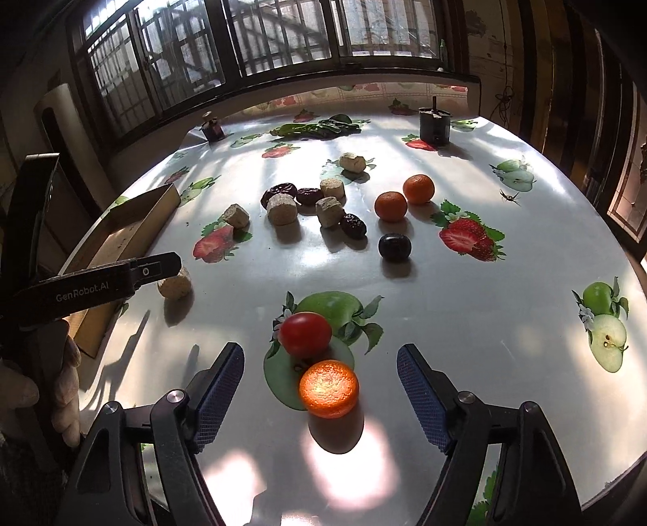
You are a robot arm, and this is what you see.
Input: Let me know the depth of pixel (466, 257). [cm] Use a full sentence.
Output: The z-distance from the camera to pixel (466, 257) is 18.8 centimeters.
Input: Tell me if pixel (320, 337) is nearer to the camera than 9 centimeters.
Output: No.
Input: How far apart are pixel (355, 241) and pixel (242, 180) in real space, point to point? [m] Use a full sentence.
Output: Measured point to point, pixel (355, 241) and pixel (242, 180) are 0.240 meters apart.
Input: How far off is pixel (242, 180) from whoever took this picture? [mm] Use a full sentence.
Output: In this image, the depth of pixel (242, 180) is roughly 358 millimeters.
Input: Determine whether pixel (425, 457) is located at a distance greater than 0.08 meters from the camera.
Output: Yes.
